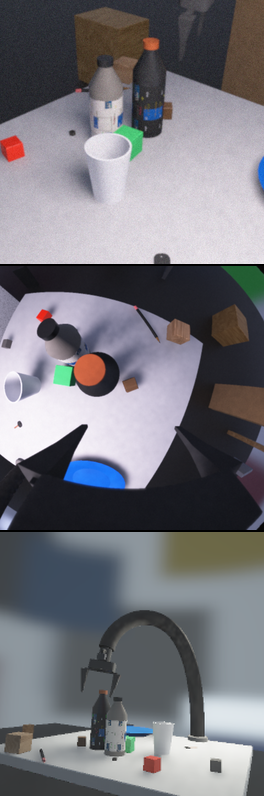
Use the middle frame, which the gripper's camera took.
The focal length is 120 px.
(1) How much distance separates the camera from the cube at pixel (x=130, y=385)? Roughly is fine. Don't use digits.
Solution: two hundred seventy-eight millimetres
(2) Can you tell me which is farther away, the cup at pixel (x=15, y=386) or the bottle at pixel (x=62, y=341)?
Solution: the cup
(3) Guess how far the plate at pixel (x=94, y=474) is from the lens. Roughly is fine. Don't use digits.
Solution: three hundred twenty-three millimetres
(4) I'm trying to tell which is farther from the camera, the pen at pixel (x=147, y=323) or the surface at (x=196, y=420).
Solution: the surface at (x=196, y=420)
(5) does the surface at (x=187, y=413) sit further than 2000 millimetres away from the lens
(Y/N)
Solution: N
